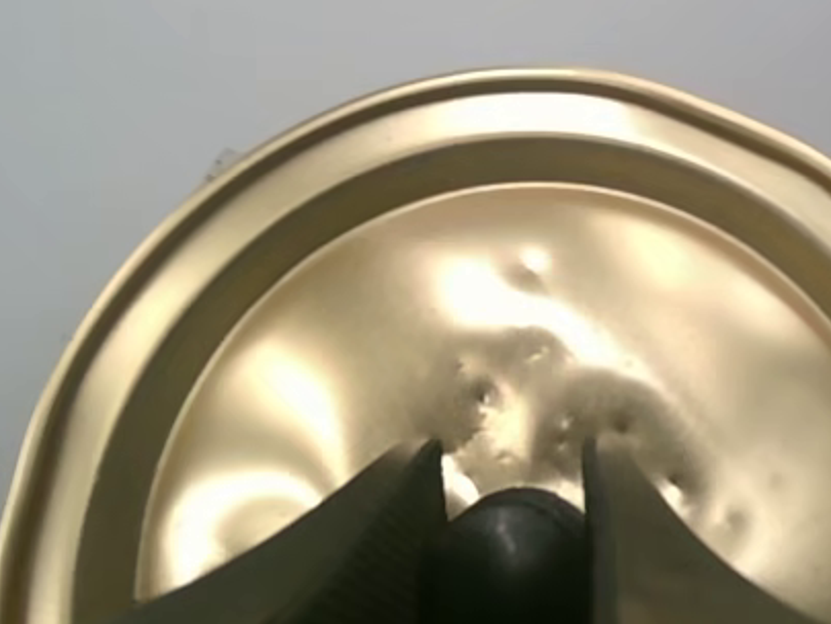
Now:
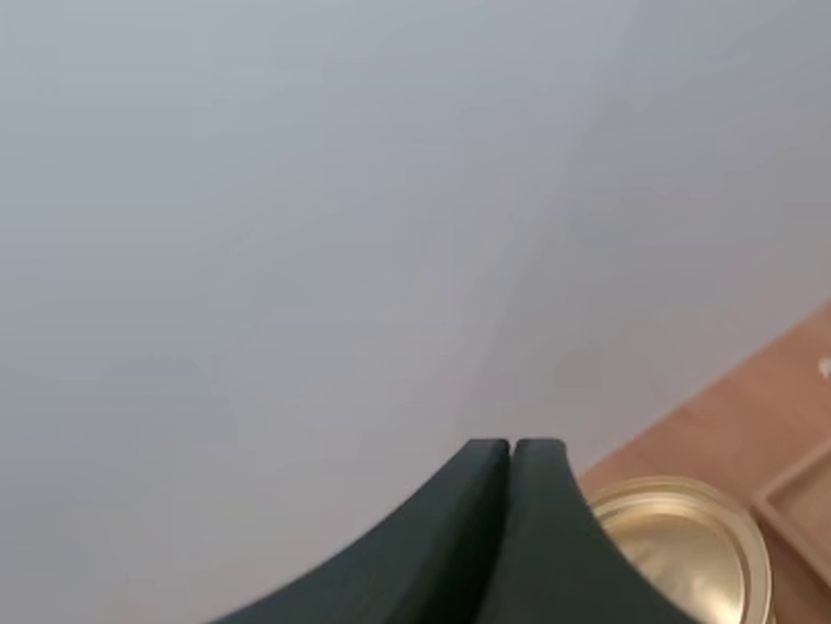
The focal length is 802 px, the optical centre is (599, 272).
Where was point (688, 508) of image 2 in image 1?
out of view
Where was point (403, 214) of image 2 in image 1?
hidden
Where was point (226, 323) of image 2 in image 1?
out of view
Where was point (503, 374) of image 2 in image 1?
out of view
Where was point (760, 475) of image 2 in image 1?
out of view
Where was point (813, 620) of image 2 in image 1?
out of view
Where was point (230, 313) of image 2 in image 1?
out of view
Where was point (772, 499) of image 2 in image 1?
out of view
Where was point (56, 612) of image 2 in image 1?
out of view
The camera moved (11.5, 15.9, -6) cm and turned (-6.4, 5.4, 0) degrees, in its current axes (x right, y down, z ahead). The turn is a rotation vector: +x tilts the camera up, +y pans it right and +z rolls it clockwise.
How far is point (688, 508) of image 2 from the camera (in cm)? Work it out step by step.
Same point in image 1: out of view, so can't triangulate
Estimated depth ~ 49.2 cm
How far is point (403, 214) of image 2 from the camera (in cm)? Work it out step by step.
Same point in image 1: hidden, so can't triangulate
Estimated depth ~ 52.8 cm
